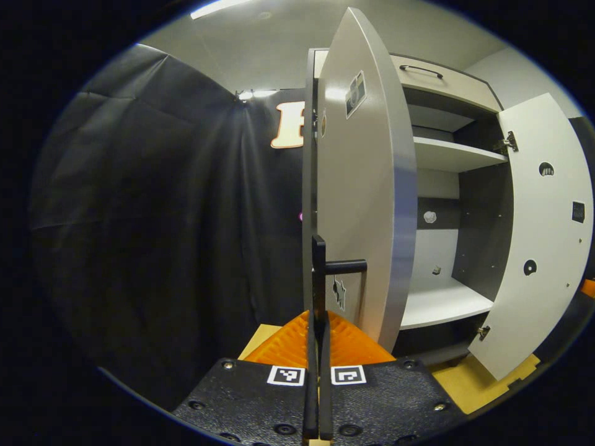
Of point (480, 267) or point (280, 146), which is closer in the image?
point (480, 267)

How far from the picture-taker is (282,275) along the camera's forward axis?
36.22 inches

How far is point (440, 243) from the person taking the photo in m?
0.54

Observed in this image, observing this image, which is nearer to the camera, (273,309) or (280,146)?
(280,146)

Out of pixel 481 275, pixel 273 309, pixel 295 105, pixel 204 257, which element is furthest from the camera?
pixel 273 309

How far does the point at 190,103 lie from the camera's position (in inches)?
19.71

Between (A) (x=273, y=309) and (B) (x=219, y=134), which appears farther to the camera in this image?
(A) (x=273, y=309)

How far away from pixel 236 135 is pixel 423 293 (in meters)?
1.04

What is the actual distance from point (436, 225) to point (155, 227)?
0.85m

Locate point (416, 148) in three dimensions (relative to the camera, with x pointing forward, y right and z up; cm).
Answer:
(31.7, 23.1, 17.0)

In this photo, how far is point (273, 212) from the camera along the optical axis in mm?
880

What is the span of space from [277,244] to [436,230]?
658 millimetres

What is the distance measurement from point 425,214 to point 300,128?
63.8 centimetres

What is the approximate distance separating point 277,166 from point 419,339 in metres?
0.93

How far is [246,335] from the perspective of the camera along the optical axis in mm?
859

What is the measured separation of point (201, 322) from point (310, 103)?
81.4 cm

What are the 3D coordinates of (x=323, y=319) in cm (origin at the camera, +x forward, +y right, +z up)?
(11.3, 1.5, -7.1)

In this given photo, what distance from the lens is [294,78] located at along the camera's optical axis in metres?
0.79

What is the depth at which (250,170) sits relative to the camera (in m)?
0.86

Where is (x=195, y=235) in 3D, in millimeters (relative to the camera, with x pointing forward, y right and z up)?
(616, -351, -48)

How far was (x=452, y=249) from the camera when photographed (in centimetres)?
53.6

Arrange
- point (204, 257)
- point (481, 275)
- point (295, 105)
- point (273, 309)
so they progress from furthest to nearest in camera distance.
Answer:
point (273, 309) → point (295, 105) → point (204, 257) → point (481, 275)

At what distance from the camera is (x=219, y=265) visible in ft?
2.50
